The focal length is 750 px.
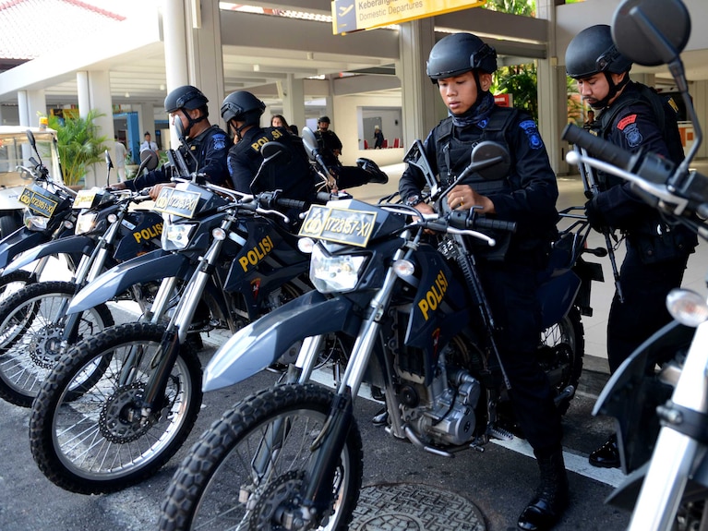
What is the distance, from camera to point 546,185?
2.85 metres

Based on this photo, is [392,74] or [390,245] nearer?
[390,245]

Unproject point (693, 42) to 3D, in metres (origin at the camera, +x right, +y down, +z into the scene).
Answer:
(7.43, -4.87, 16.17)

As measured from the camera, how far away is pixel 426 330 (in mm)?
2578

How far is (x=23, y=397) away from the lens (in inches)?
171

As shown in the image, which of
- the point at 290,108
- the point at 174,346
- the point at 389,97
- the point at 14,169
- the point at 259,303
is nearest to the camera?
the point at 174,346

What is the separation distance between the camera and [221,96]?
41.3ft

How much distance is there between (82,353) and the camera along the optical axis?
315 cm

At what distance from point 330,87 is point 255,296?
26.3 m

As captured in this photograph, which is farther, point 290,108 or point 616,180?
point 290,108

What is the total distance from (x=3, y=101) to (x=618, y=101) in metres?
26.7

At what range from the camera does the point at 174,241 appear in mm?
3604

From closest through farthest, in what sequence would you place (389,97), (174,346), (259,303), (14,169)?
(174,346) < (259,303) < (14,169) < (389,97)

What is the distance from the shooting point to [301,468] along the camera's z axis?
2.33 metres

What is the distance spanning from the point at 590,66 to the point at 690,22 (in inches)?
70.5

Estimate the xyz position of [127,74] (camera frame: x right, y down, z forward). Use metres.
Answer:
(-6.51, -5.50, 21.57)

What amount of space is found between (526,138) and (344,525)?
5.23ft

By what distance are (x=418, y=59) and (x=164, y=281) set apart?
13.6m

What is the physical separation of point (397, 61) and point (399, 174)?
1006 cm

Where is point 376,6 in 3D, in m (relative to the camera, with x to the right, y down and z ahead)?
(0.33, -3.83, 11.04)

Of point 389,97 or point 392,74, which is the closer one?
point 392,74

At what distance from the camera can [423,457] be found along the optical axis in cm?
352

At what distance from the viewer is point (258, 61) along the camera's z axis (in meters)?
19.0
